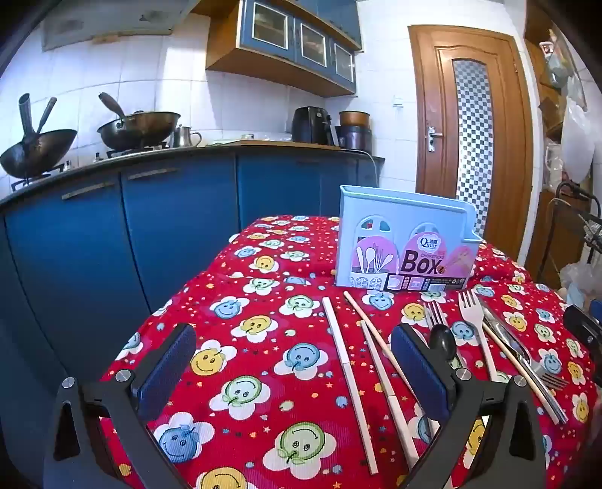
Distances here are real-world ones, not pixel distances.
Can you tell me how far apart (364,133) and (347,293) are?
151.6 centimetres

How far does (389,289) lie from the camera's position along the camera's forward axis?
0.258 metres

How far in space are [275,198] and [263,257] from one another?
0.597m

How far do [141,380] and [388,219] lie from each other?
23.9cm

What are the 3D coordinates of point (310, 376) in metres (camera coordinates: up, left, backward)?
(-0.085, -0.011, -0.152)

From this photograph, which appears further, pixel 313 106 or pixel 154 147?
pixel 313 106

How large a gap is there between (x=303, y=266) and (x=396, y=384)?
0.213 meters

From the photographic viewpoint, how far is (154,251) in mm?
580

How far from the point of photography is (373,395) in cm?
13.3

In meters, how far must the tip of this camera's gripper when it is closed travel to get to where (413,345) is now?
0.068

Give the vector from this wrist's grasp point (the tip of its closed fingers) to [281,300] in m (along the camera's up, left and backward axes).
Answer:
(-0.010, 0.015, -0.112)

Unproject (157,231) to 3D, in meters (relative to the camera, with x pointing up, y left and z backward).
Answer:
(0.074, 0.394, -0.573)

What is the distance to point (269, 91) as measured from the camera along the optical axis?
123.6 cm

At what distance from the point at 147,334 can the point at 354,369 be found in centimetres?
18.3

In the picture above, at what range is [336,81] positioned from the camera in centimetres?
124.2

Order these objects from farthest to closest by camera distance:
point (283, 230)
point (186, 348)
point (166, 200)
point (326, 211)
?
point (326, 211) → point (166, 200) → point (283, 230) → point (186, 348)

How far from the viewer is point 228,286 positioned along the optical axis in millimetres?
266

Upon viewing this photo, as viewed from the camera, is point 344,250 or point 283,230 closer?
point 344,250

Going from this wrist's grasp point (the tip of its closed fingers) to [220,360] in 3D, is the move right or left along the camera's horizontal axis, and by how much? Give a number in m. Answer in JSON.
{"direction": "left", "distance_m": 0.059}

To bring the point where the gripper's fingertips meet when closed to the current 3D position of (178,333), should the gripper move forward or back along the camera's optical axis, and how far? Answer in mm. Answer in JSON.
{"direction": "back", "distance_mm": 40}

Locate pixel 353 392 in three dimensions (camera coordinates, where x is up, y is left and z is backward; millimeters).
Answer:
(-90, -38, -133)

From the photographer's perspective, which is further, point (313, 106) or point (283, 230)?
point (313, 106)

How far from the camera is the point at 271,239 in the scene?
41.1 cm

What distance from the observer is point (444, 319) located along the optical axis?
0.636 ft

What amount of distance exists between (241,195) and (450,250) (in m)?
0.681

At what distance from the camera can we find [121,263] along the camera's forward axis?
1.664 ft

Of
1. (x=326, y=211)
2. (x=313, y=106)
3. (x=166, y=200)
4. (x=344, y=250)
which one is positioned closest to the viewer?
(x=344, y=250)
